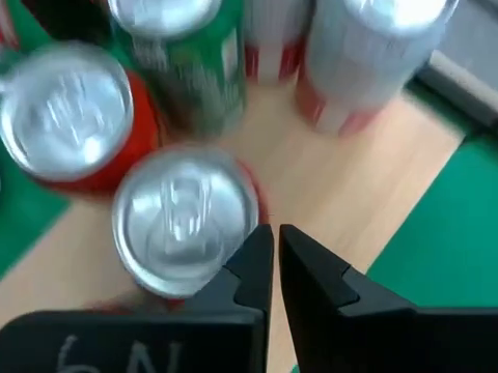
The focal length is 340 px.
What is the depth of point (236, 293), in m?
0.063
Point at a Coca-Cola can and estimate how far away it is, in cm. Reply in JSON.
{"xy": [75, 112], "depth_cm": 13.6}
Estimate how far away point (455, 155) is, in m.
0.307
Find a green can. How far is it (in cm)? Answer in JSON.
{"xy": [181, 35], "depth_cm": 14.4}
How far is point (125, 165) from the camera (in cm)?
13.9
